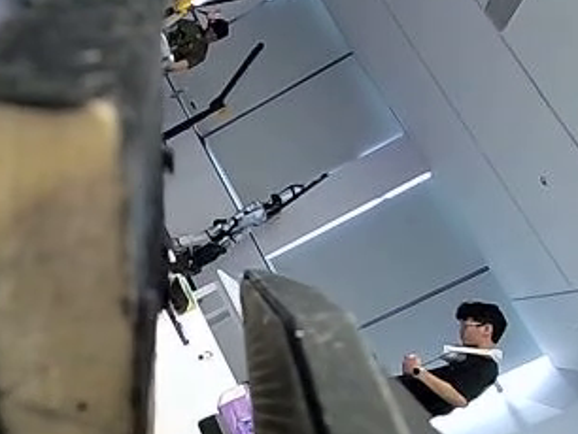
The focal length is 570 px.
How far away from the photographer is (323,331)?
0.07 meters

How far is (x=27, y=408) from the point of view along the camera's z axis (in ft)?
0.18

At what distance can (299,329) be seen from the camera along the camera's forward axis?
7.2 cm

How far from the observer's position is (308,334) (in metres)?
0.07

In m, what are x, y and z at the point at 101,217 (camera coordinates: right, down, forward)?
(-0.017, 0.000, 0.050)

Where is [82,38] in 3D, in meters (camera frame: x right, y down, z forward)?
(-0.020, -0.017, 0.054)

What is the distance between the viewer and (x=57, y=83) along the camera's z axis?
0.05m

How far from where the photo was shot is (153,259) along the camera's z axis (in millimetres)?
59

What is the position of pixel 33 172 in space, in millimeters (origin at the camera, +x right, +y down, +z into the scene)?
(-22, -4, 47)

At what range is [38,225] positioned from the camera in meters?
0.05

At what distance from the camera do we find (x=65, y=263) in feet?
0.17

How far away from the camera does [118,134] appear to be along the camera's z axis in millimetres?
48
